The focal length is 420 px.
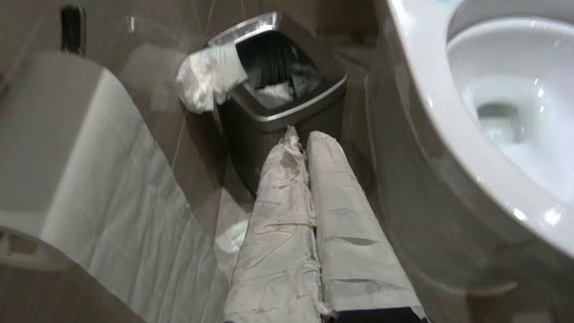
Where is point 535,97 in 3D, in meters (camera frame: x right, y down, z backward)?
(0.379, -0.098, -0.660)

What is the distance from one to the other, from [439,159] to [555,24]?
334mm

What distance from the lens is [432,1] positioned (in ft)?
1.82

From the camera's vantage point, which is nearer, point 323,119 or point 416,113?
point 416,113

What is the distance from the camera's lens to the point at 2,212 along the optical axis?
0.545ft

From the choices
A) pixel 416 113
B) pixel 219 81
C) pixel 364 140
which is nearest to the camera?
pixel 416 113

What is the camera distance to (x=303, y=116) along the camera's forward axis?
0.63 meters

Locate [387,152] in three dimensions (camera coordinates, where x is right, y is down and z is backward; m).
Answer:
(0.196, -0.016, -0.835)

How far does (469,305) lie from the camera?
0.73 meters

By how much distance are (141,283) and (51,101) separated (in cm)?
13.2

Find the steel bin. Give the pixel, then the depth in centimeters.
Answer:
(279, 104), 63.5 centimeters

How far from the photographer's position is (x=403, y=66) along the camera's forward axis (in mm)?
510

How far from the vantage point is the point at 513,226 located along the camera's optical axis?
1.252 feet

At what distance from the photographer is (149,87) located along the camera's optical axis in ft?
1.68

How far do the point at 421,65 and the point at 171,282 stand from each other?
0.36 meters

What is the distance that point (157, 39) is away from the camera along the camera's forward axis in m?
0.53

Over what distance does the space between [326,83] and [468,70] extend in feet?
0.68

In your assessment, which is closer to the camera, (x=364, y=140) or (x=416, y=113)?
(x=416, y=113)
